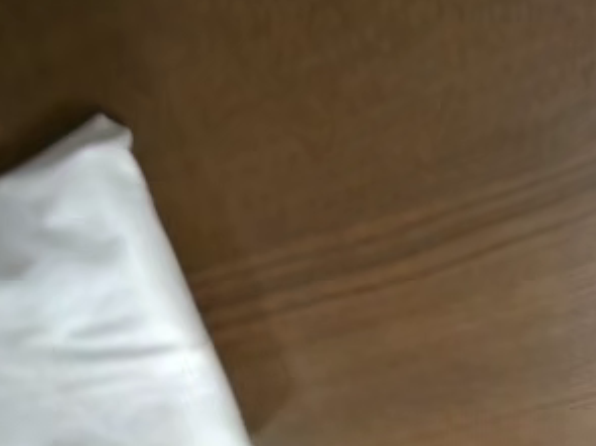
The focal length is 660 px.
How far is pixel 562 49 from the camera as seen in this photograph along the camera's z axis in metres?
0.233

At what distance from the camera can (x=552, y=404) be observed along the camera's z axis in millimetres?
268

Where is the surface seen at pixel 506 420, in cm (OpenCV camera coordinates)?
(8.9, 8.4, 27.4)

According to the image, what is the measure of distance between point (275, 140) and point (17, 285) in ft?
0.471

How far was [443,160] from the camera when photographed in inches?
9.89

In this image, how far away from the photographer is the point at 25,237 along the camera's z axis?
0.298m

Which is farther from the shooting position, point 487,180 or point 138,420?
point 138,420

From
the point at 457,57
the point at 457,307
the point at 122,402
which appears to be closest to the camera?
the point at 457,57

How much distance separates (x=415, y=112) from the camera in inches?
9.79

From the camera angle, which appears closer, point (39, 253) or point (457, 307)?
point (457, 307)

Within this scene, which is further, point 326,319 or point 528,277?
point 326,319

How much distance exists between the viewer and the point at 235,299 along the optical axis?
28.5 cm

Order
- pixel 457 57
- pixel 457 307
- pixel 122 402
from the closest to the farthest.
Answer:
pixel 457 57 → pixel 457 307 → pixel 122 402

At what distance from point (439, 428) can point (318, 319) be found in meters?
0.072

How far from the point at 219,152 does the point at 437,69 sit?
0.091 metres

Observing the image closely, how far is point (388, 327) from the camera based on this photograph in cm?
27.4

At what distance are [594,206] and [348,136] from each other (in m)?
0.096

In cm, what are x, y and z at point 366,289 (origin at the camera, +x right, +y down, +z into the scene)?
(2.9, 2.8, 27.1)

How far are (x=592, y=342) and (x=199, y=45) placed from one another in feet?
0.639

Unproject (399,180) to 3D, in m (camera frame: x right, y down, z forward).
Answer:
(0.039, -0.016, 0.257)

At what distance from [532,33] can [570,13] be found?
0.014m

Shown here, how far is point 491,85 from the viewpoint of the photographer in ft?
0.790

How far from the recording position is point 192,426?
11.90 inches
